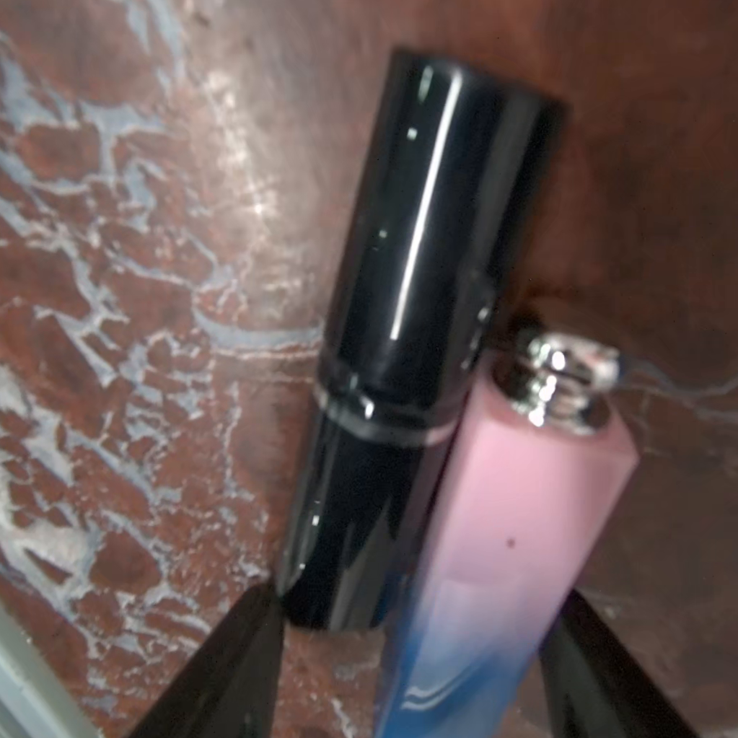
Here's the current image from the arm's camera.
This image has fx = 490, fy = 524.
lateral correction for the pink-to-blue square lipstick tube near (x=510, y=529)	right
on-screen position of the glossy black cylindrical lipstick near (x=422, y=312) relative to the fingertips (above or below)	above
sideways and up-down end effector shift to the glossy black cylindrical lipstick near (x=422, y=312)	right: 0.0 inches and up: 2.5 inches
